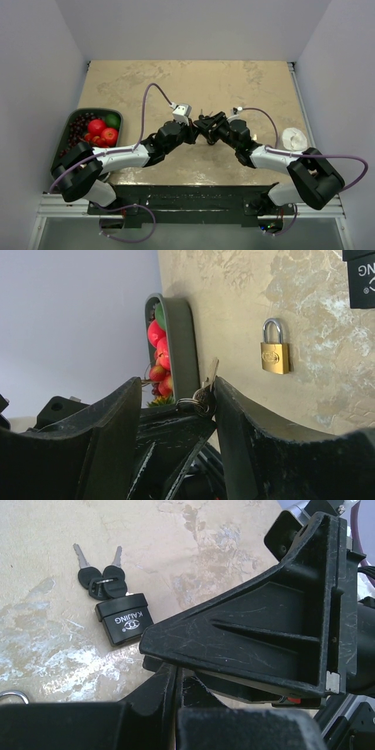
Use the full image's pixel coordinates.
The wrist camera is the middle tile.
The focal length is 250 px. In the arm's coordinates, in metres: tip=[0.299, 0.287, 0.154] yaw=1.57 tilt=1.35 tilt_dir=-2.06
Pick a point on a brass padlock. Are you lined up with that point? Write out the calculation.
Brass padlock: at (275, 352)
Spot straight below the gripper: (358, 358)
Gap right in the picture ≈ -0.077 m
Gap up in the picture ≈ -0.025 m (measured parallel to the ground, though from here the point appears above the landing spot)
Picture right, in the arm's axes = (cos(yaw), sin(yaw)) = (cos(1.57), sin(1.57)) = (0.001, 1.000)
Picture up, in the arm's axes = (-sin(yaw), cos(yaw)) = (-1.000, 0.001)
Move = gap right * picture right + gap up * picture up = -0.077 * (0.001, 1.000) + (-0.025) * (-1.000, 0.001) = (0.025, -0.077) m
Target = tip + move = (0.299, 0.287) + (0.025, -0.077) = (0.324, 0.210) m
Distance to move = sqrt(0.025^2 + (-0.077)^2) = 0.081 m
Lined up (within 0.02 m)? 0.081 >= 0.02, so no
